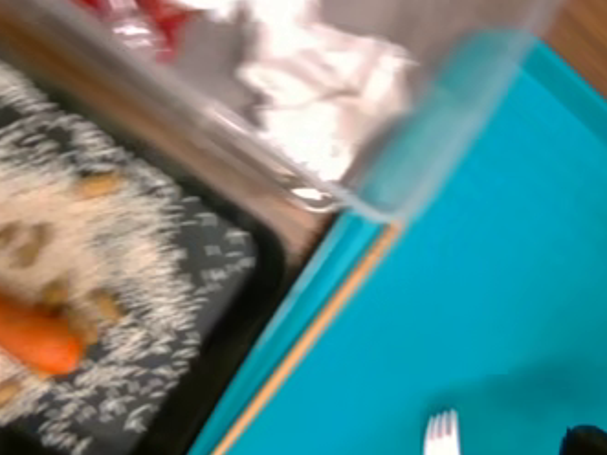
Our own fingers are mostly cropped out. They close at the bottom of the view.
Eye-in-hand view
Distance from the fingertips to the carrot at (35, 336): 24.7 centimeters.
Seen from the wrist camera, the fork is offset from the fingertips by 11.3 centimeters to the right.
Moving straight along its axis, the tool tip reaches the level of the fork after 22.9 centimeters.
